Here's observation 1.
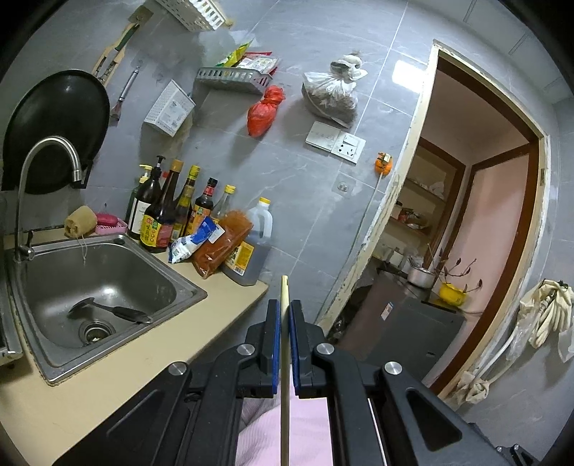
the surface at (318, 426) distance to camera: 25.9 centimeters.
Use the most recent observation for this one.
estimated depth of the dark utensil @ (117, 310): 32.3 centimeters.
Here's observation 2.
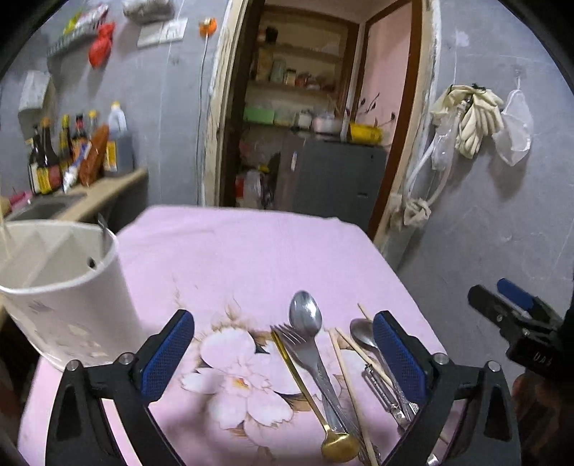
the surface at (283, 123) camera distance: 167.3 centimeters.
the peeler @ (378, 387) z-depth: 17.0 centimeters.
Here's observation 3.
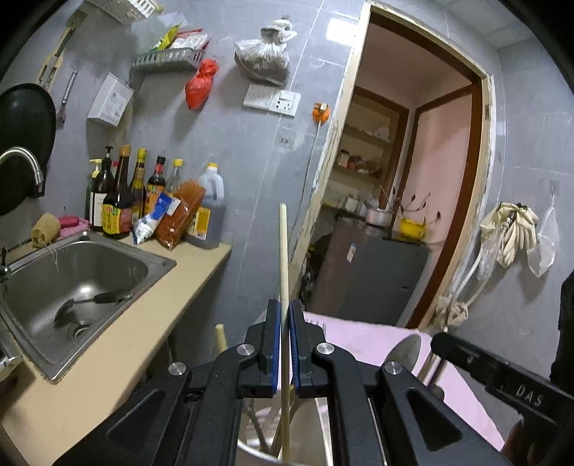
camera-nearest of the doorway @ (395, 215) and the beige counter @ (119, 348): The beige counter.
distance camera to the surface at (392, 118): 170.8 centimeters.
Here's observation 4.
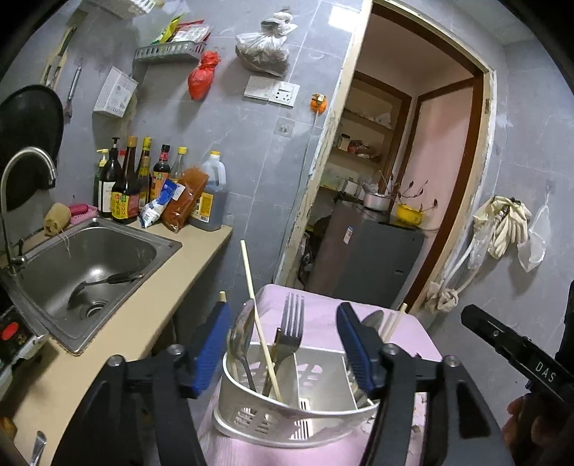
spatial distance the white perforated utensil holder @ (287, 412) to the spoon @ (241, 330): 8.0 centimeters.
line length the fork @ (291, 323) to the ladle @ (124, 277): 36.8 centimeters.
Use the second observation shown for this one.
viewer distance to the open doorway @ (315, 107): 167.8 centimeters.
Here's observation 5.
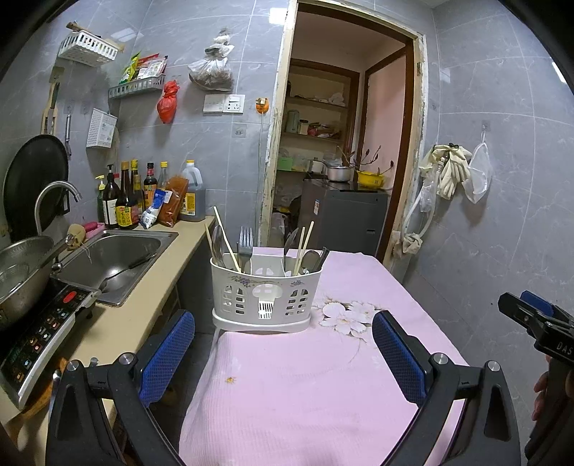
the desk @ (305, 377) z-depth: 30.2 centimeters.
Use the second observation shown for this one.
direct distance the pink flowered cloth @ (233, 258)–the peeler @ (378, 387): 24.3 centimeters.
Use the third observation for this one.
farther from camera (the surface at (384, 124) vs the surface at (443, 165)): The surface at (384, 124).
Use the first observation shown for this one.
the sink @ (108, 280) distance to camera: 48.0 centimeters.
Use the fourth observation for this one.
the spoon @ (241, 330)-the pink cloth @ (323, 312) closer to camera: The spoon.
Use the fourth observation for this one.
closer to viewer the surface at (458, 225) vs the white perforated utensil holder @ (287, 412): The white perforated utensil holder @ (287, 412).
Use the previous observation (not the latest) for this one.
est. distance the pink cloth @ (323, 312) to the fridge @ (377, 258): 88.6 centimeters.
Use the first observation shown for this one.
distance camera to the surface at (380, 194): 60.7 centimeters.
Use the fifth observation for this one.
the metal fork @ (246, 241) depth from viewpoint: 39.5 centimeters.
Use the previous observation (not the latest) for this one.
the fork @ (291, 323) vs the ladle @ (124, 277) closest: The fork.
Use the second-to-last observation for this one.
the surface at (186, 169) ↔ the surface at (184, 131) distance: 14.0 centimeters.
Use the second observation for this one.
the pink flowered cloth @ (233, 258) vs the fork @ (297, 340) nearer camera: The fork.
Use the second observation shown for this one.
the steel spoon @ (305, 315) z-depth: 22.9 centimeters.
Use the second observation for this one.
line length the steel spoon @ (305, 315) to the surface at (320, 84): 202.6 centimeters.
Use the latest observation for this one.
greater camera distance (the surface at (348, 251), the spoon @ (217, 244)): The surface at (348, 251).
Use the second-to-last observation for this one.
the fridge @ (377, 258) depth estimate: 121.6 centimeters.
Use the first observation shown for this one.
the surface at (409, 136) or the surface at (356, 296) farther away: The surface at (356, 296).
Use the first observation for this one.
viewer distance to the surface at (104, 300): 44.1 centimeters.
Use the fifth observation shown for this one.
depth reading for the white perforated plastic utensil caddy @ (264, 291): 34.3 centimeters.
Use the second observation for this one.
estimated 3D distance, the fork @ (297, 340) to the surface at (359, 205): 113.1 centimeters.
